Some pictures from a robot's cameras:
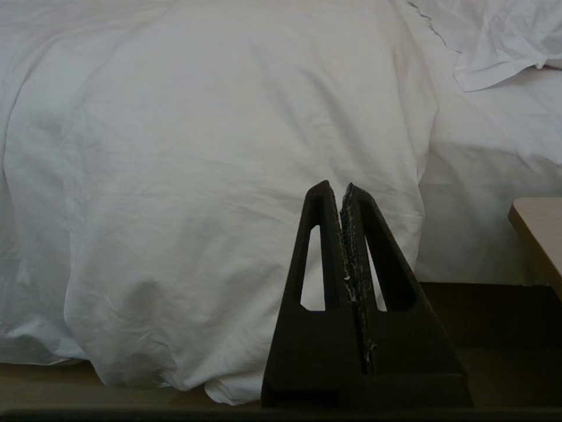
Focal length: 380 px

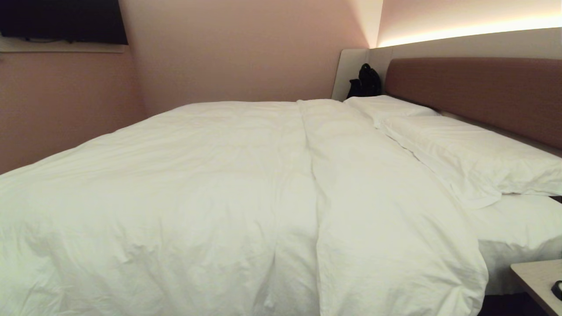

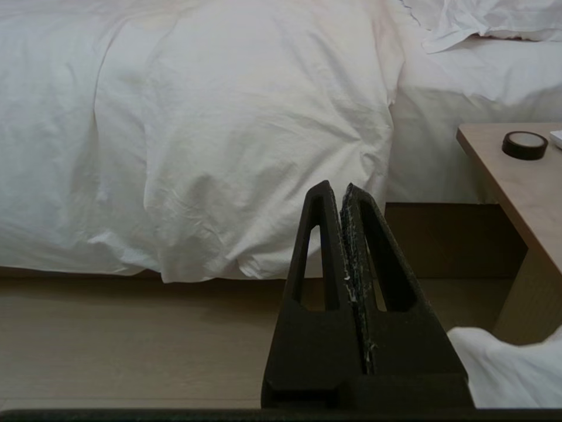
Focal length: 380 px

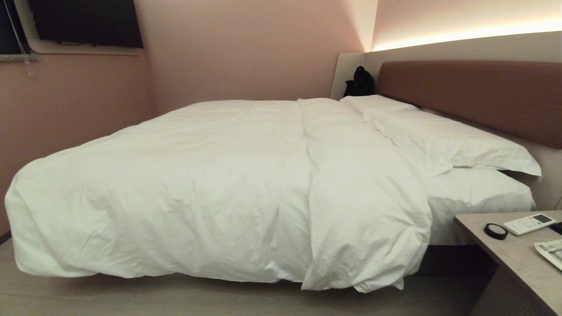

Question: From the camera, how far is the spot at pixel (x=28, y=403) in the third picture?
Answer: 78.7cm.

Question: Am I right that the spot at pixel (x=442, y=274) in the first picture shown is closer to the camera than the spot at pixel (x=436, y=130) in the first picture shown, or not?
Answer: No.

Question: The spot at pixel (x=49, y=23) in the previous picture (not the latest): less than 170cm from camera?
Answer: Yes.

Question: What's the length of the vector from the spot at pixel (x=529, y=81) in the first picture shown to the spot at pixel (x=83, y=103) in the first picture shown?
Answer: 53.7cm.

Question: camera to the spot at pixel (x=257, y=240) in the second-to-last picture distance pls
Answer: 59.0cm.

